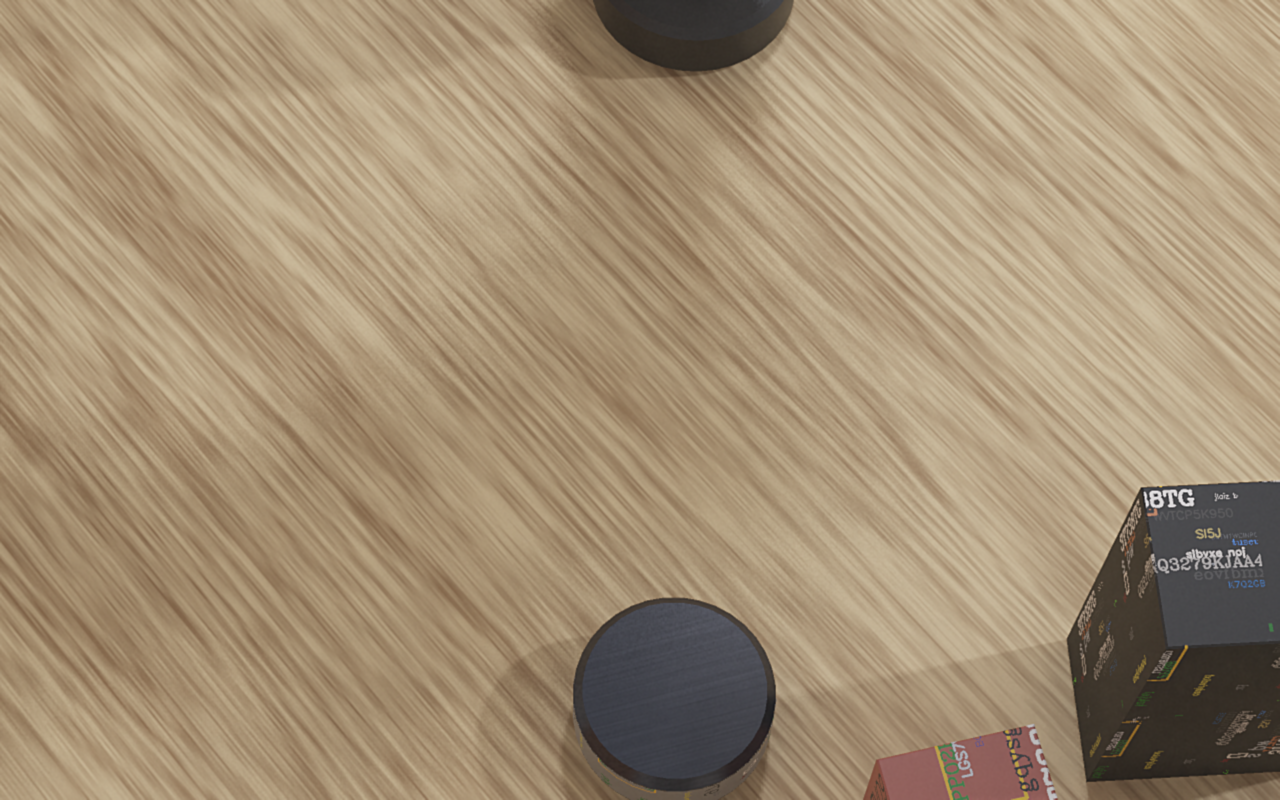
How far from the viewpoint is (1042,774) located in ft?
3.355

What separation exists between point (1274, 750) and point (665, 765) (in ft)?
0.828

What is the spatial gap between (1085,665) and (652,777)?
18.9 centimetres

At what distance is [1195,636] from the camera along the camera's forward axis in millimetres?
940

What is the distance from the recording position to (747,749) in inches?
41.67

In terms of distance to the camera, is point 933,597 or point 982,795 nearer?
point 982,795

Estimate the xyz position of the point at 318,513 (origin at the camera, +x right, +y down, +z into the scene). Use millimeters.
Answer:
(-142, 50, 1137)

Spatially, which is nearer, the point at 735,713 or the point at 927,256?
the point at 735,713

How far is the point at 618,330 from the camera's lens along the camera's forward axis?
1178 millimetres

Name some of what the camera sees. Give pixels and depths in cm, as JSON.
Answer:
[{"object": "can", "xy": [673, 701], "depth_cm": 106.6}]

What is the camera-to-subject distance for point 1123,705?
1.012 m

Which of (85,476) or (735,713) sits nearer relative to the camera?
(735,713)

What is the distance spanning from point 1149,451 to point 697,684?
0.243 meters

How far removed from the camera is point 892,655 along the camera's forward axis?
1113 mm

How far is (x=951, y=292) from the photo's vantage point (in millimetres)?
1189

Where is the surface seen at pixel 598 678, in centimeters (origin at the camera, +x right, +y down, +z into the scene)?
(-1.7, 11.6, 107.0)

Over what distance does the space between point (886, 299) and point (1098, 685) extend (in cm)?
22.3

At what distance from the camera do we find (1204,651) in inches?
37.13
